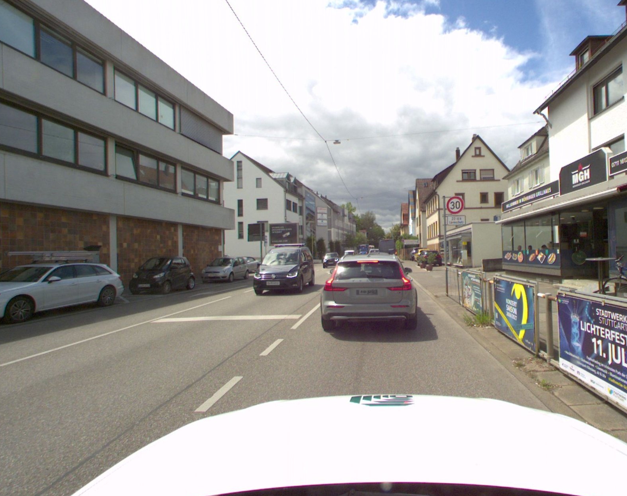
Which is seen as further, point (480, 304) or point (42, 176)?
point (42, 176)

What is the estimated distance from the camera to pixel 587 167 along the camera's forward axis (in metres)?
10.5

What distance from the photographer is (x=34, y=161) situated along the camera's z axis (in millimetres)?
16418

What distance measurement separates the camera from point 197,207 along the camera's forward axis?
2579 centimetres

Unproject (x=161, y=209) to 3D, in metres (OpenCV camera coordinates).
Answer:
(-7.91, -2.04, 22.51)

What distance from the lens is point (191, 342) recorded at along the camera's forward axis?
7.13m

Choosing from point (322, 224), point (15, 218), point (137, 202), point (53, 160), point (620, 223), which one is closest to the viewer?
point (620, 223)

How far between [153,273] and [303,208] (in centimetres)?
4980

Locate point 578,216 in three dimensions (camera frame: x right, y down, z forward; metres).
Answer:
(11.09, -1.29, 14.47)

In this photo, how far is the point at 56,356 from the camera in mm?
6805

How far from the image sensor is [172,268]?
17.7 metres

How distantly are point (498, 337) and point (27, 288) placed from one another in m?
11.5

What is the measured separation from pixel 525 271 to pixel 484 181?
2628cm

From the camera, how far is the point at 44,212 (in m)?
16.7

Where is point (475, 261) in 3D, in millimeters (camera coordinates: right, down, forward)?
(11175, 920, 24756)

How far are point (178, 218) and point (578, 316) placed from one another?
74.9ft

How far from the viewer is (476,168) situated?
129 ft

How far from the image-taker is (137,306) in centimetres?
1356

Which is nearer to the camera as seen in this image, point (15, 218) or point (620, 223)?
point (620, 223)

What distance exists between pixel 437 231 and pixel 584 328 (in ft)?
127

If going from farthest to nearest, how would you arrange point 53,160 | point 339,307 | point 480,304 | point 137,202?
point 137,202 > point 53,160 > point 480,304 > point 339,307

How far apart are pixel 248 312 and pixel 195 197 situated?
18432mm

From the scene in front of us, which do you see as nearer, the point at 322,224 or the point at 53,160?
the point at 53,160
